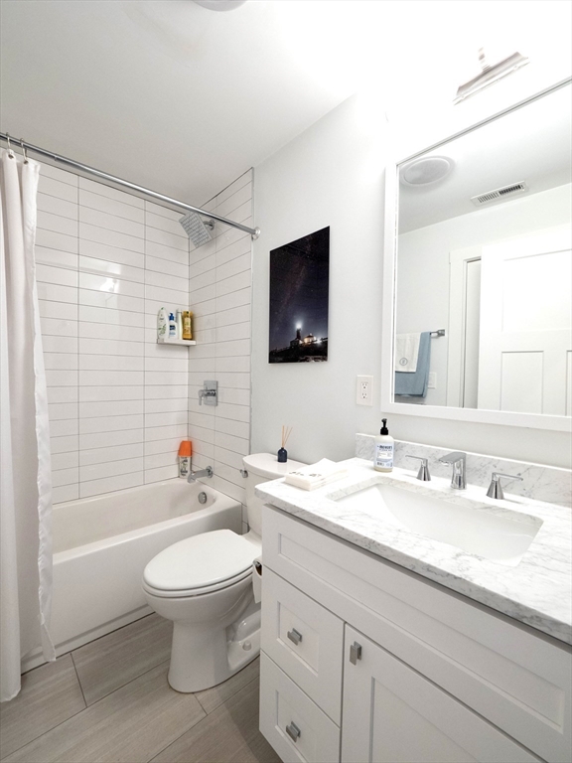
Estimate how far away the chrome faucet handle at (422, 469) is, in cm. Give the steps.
Edges: (413, 455), (427, 481)
Actual span ≈ 10.0 cm
Span in pixels = √((427 - 413)² + (481 - 455)²) = 30 px
Focal length ≈ 310 px
Depth = focal length · actual span / span in pixels = 310 · 10.0 / 30 = 103.3 cm
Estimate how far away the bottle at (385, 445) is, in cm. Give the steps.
Edges: (385, 418), (382, 472)
Actual span ≈ 20.0 cm
Span in pixels = √((385 - 382)² + (472 - 418)²) = 54 px
Depth = focal length · actual span / span in pixels = 310 · 20.0 / 54 = 114.8 cm
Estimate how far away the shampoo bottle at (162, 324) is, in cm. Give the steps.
Edges: (162, 307), (162, 340)
Actual span ≈ 24.4 cm
Span in pixels = 340 - 307 = 33 px
Depth = focal length · actual span / span in pixels = 310 · 24.4 / 33 = 229.2 cm
